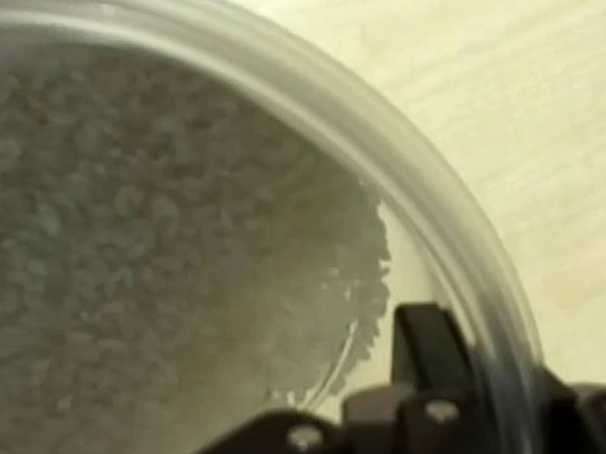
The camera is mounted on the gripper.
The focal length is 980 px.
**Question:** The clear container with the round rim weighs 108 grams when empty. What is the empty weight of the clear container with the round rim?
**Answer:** The clear container weighs 108 grams when empty.

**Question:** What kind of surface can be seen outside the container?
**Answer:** It is a pale, light-coloured surface with a faint wood-like grain.

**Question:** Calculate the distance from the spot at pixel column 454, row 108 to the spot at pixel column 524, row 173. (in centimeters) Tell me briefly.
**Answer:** Best guess: 5.3 cm.

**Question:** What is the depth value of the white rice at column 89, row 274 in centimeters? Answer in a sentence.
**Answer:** Its depth is about 18.0 cm.

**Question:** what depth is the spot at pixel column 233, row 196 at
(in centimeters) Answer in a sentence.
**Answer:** The depth is 17.5 cm.

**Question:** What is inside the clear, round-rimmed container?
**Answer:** Small pale grains that look like rice

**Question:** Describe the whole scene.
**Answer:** A close-up view shows part of a clear, round container holding many small pale grains that look like rice. Black gripper parts with metal screws reach in at the bottom right. A pale, wood-like surface is visible at the right.

